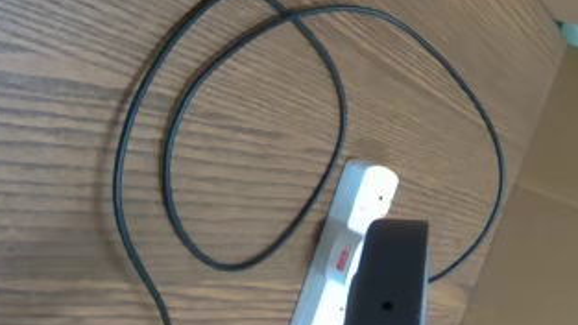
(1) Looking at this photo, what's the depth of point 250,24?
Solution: roughly 0.407 metres
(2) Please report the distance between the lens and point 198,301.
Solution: roughly 0.452 metres
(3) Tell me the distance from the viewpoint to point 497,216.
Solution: roughly 0.829 metres
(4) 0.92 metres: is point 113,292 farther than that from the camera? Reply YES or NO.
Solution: NO
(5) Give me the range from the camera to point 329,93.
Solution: roughly 0.485 metres
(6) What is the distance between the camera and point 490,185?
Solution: roughly 0.772 metres
